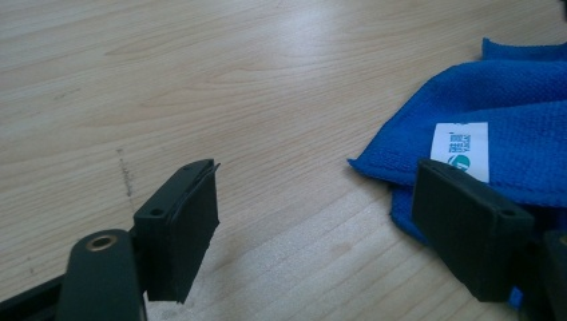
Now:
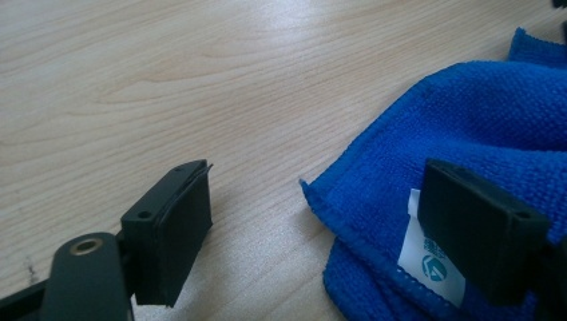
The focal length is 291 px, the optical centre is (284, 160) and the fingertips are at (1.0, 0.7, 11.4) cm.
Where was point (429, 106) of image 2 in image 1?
[438, 96]
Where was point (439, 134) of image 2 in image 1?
[447, 115]
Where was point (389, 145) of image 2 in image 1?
[413, 123]
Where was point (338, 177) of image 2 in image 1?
[378, 144]
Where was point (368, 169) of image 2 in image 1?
[399, 139]
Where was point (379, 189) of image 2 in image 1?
[411, 144]
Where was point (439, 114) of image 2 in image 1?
[445, 101]
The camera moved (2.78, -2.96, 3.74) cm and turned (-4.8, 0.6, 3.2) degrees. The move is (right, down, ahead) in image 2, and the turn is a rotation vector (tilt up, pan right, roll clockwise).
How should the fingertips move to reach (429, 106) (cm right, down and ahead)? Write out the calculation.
Match in image 1: (438, 96)
Lens distortion: small
With the camera's turn undone = (438, 96) rotated by (4.8, -0.6, -3.2) degrees = (433, 62)
Shift in y = 62 - 106 = -44 px
Pixels from centre = 62 - 160 = -98 px
Depth = (focal length × move down - pixels from centre × move ahead) / shift = (291 × (-2.96) - (-98) × 3.74) / (-44) = (-861.36 - (-366.52)) / (-44) = -494.84 / (-44) = 11.2 cm
Right of the camera = (x - centre x) × depth / focal length = (429 - 284) × 11.2 / 291 = 5.6 cm
Down from the camera = (y - centre y) × depth / focal length = (106 - 160) × 11.2 / 291 = -2.1 cm
From the fingertips = (right, down, depth) - fingertips = (5.6, -2.1, 11.2) - (1.0, 0.7, 11.4) = (4.6, -2.8, -0.2) cm
Between the fingers? no
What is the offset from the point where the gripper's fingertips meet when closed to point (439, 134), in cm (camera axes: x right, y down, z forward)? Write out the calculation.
Match in image 1: (447, 115)
Lens distortion: small
With the camera's turn undone = (447, 115) rotated by (4.8, -0.6, -3.2) degrees = (442, 81)
Shift in y = 81 - 134 = -53 px
Pixels from centre = 81 - 160 = -79 px
Depth = (focal length × move down - pixels from centre × move ahead) / shift = (291 × (-2.96) - (-79) × 3.74) / (-53) = (-861.36 - (-295.46)) / (-53) = -565.9 / (-53) = 10.7 cm
Right of the camera = (x - centre x) × depth / focal length = (439 - 284) × 10.7 / 291 = 5.7 cm
Down from the camera = (y - centre y) × depth / focal length = (134 - 160) × 10.7 / 291 = -1.0 cm
From the fingertips = (right, down, depth) - fingertips = (5.7, -1.0, 10.7) - (1.0, 0.7, 11.4) = (4.7, -1.7, -0.7) cm
Between the fingers? no
